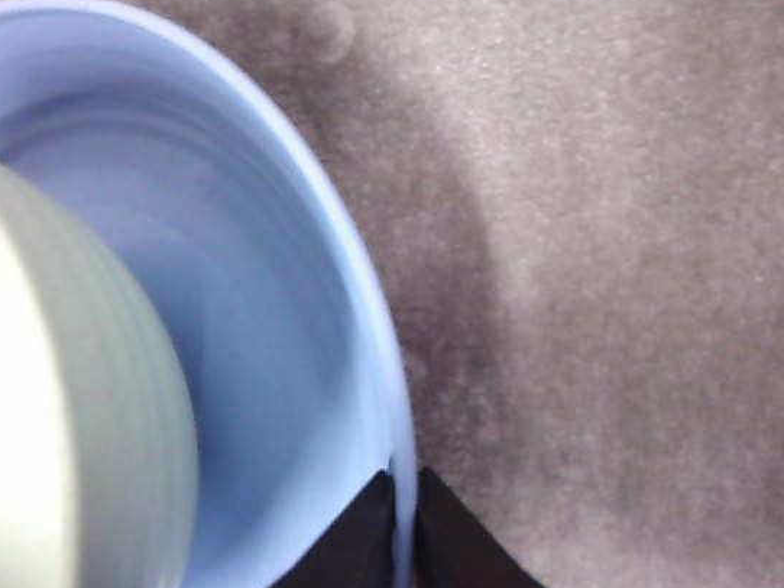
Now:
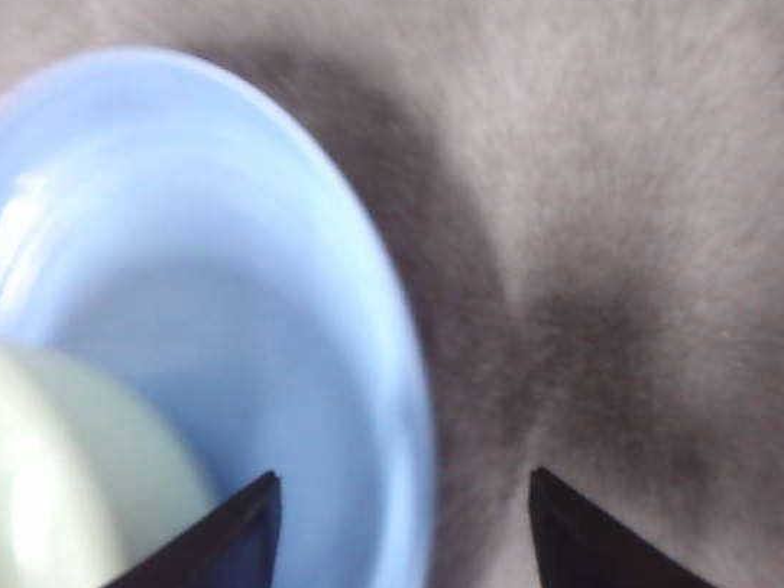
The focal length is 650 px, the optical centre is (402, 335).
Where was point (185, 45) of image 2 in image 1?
out of view
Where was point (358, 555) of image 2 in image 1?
out of view
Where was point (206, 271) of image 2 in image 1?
out of view
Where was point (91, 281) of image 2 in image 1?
out of view
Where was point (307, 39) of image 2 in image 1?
out of view
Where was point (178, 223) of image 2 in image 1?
out of view
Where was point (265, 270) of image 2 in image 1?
out of view
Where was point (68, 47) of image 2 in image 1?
out of view
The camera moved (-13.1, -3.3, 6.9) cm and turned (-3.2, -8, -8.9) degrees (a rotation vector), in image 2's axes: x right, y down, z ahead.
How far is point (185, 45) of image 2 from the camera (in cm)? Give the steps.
Match in image 1: out of view, so can't triangulate
Estimated depth ~ 18.7 cm
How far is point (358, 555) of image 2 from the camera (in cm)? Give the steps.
Match in image 1: out of view, so can't triangulate
Estimated depth ~ 14.6 cm
